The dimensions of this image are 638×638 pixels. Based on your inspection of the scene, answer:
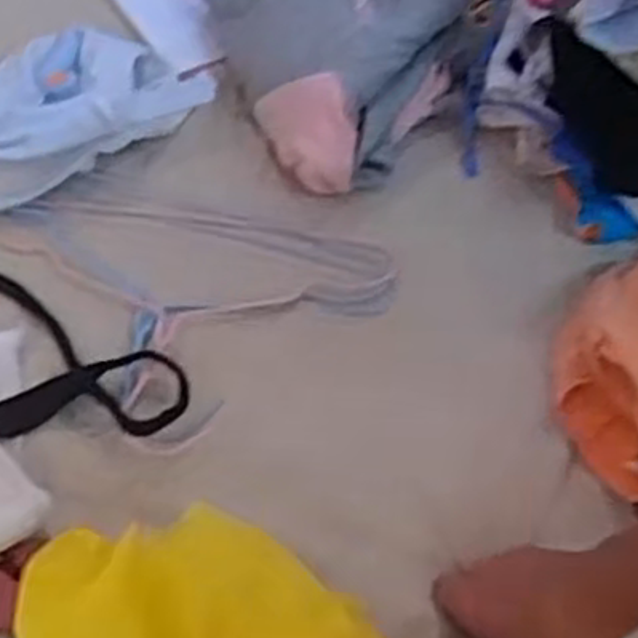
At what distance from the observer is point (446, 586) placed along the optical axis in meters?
0.66

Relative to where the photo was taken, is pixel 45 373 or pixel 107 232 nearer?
pixel 45 373

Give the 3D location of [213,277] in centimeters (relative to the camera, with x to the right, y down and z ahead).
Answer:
(-7.1, -2.8, 72.5)

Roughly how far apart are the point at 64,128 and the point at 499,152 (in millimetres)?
316

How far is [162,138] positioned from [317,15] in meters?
0.14

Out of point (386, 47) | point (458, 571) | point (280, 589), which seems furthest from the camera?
point (386, 47)

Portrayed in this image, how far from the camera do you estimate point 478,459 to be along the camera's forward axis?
2.274 feet

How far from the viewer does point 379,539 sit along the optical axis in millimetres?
660

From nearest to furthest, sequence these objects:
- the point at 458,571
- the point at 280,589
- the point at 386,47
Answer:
the point at 280,589 → the point at 458,571 → the point at 386,47

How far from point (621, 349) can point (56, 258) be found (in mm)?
365

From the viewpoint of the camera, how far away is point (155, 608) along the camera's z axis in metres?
0.50

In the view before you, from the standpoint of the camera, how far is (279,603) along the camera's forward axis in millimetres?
532

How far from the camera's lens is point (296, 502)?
2.172 ft

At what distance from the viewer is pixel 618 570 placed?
0.57 meters

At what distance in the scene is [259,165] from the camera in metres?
0.78

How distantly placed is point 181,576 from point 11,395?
0.21 meters

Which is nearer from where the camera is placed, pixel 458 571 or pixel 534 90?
pixel 458 571

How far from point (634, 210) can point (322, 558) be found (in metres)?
0.32

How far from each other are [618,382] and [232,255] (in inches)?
10.07

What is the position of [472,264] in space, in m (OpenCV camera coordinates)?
(0.103, -0.037, 0.761)

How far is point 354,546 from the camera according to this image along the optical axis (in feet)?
2.15

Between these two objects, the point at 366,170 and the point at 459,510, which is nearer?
the point at 459,510

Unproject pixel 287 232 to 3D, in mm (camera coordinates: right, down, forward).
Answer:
(-23, -60, 752)
